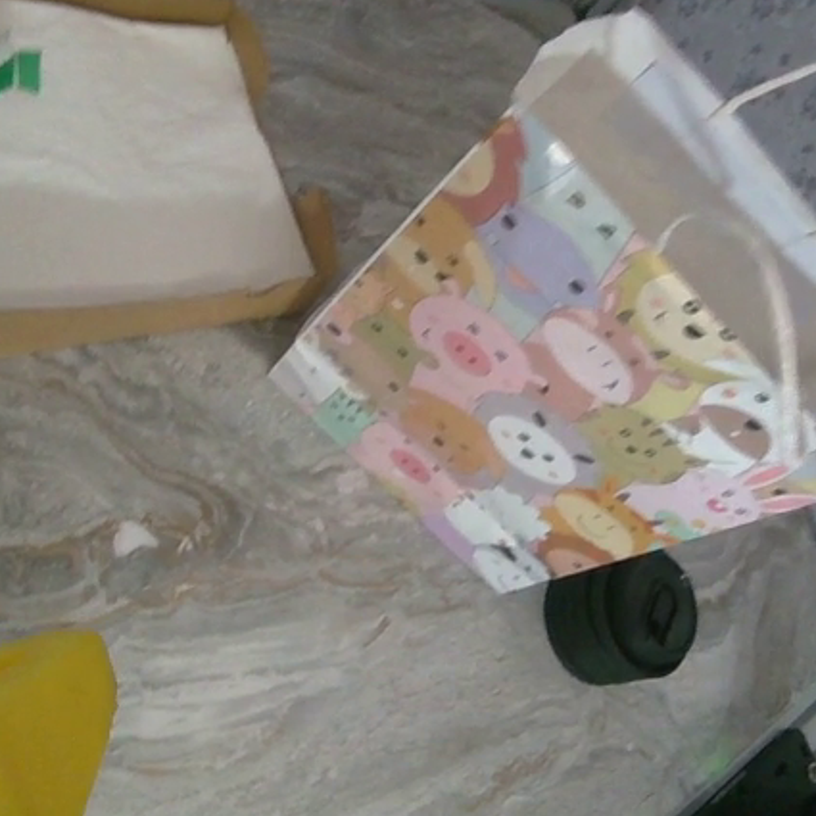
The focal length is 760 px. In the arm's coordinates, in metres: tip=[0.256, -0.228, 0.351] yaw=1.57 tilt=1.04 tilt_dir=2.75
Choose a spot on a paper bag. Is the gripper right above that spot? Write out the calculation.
Paper bag: at (605, 356)
Going straight down, the gripper lands at: (78, 748)
Gap right in the image ~ 0.140 m
Gap up in the image ~ 0.145 m
Image right, in the arm's axes = (cos(yaw), sin(yaw)) = (cos(1.57), sin(1.57)) = (0.001, 1.000)
Image up, in the arm's axes = (-sin(yaw), cos(yaw)) = (-1.000, 0.001)
Move = gap right * image right + gap up * image up = 0.140 * (0.001, 1.000) + 0.145 * (-1.000, 0.001) = (-0.145, 0.140) m
Target = tip + move = (0.256, -0.228) + (-0.145, 0.140) = (0.111, -0.088) m
Length of the move = sqrt((-0.145)**2 + 0.140**2) = 0.202 m
Lined up (within 0.02 m)? 0.202 >= 0.02, so no
